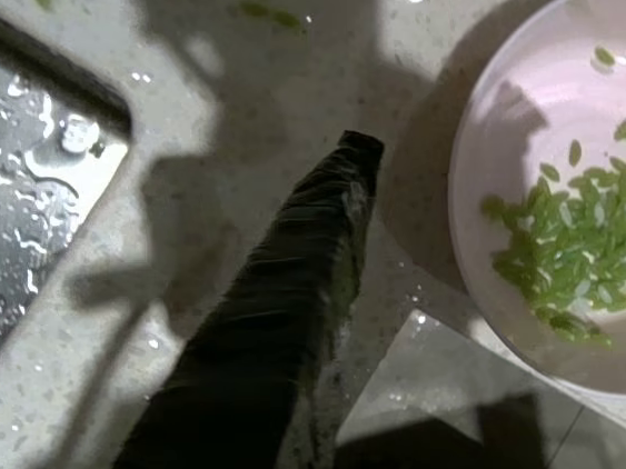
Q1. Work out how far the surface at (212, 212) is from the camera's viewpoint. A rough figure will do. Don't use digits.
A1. two hundred forty-six millimetres

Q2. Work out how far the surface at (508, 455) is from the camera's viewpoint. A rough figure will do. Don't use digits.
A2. two hundred fifty-six millimetres

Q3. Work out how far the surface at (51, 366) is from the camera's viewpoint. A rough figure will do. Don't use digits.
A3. two hundred forty-four millimetres

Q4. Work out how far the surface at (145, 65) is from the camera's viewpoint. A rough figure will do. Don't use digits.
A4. two hundred forty-one millimetres

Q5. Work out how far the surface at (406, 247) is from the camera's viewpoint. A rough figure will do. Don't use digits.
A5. two hundred fifty millimetres

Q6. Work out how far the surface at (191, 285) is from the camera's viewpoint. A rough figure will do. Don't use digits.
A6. two hundred forty-seven millimetres

